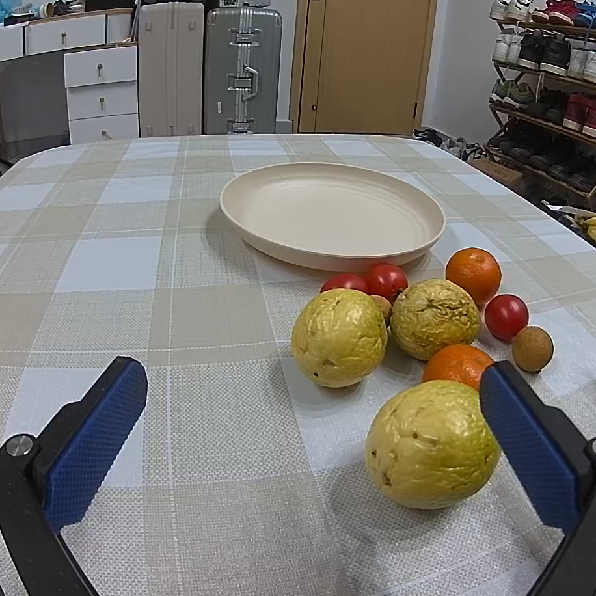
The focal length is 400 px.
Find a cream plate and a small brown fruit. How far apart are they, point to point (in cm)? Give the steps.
Cream plate: at (331, 216), depth: about 40.4 cm
Small brown fruit: at (534, 346), depth: about 19.4 cm
Gap across the image: about 13.5 cm
Depth gap = 40.4 - 19.4 = 21.0 cm
Straight-line distance = sqrt(gap across the image^2 + depth gap^2) = sqrt(13.5^2 + 21.0^2) = 25.0 cm
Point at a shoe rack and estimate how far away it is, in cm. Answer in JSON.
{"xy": [581, 38], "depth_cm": 133.1}
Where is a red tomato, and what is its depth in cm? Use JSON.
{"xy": [505, 313], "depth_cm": 21.9}
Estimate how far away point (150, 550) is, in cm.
12.2
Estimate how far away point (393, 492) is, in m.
0.136
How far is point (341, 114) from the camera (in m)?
2.660
